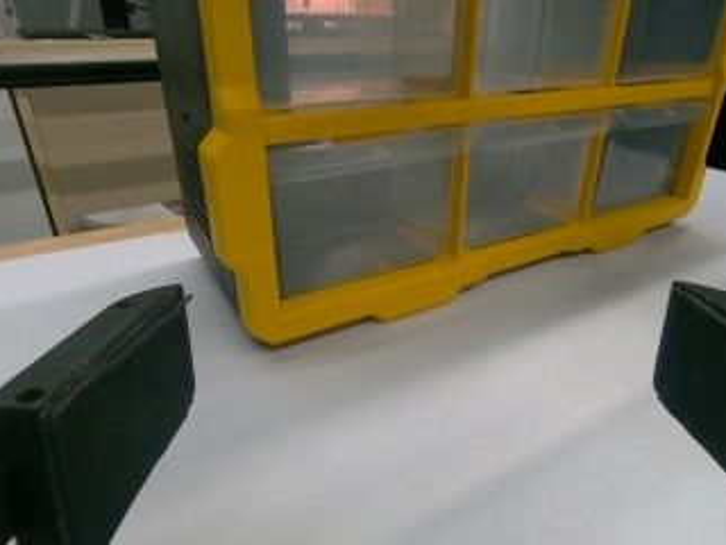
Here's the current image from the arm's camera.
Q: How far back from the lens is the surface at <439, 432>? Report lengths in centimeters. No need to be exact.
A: Approximately 21 cm
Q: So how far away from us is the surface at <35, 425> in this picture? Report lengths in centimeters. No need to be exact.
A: Approximately 6 cm
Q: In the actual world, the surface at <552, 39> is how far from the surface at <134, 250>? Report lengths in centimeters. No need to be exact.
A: Approximately 32 cm
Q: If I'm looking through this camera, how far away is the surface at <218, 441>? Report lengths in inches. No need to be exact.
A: Approximately 8 in
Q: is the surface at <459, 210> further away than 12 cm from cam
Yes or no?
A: Yes
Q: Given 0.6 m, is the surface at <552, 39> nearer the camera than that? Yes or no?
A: Yes
